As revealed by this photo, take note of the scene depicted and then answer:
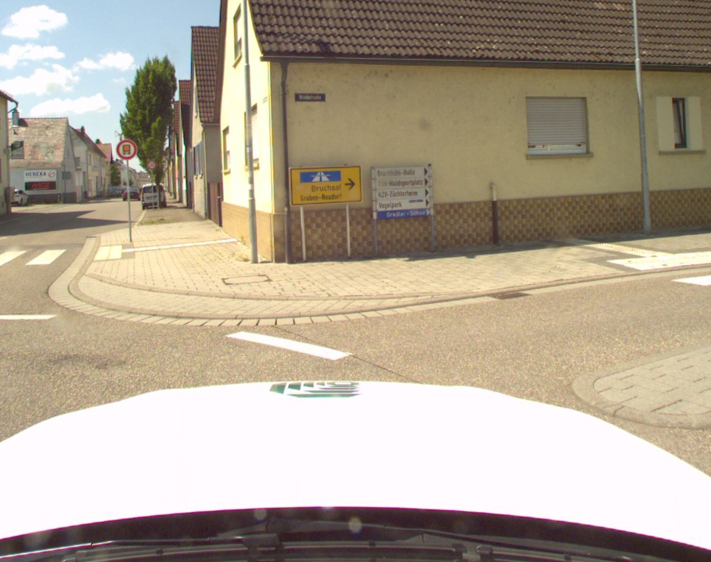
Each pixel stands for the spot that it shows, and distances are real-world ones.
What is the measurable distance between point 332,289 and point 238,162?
23.0 feet

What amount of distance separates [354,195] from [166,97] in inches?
1089

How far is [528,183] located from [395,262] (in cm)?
401

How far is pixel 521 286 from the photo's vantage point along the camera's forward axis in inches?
319

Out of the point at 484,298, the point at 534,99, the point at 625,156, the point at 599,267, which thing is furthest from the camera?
the point at 625,156

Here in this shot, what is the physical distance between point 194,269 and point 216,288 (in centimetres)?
188

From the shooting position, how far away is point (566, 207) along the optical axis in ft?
40.7

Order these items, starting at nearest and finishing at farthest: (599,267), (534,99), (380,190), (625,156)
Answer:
1. (599,267)
2. (380,190)
3. (534,99)
4. (625,156)

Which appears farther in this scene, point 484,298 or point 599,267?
point 599,267

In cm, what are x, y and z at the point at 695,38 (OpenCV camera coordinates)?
(856, -604, 1377)

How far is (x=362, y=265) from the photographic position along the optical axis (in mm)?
9988

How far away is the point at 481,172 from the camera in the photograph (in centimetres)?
1159

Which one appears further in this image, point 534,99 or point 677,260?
point 534,99

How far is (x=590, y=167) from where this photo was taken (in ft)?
41.2

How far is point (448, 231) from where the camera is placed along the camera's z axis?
1146 cm

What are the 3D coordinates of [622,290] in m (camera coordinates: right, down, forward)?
(3.43, 0.07, 7.61)

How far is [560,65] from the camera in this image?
37.8 feet

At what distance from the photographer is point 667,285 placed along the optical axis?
796 centimetres

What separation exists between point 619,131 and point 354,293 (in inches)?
338

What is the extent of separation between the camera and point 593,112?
1240 cm

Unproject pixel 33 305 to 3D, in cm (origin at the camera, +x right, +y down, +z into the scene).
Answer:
(-452, 34, 753)

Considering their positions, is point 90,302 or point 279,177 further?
point 279,177

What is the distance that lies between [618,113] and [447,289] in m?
7.72
